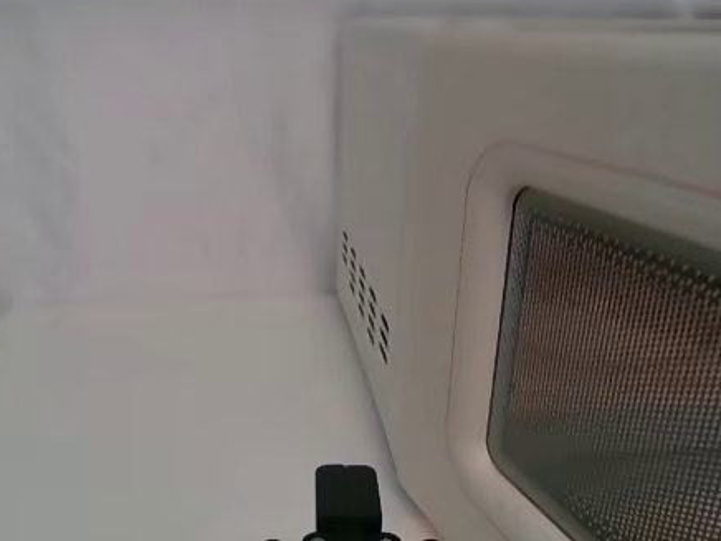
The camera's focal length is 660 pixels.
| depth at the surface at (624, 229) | 21 centimetres |
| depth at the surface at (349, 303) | 53 centimetres |
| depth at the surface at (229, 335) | 56 centimetres |
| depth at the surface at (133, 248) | 59 centimetres |
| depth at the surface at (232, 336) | 55 centimetres |
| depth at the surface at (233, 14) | 52 centimetres |
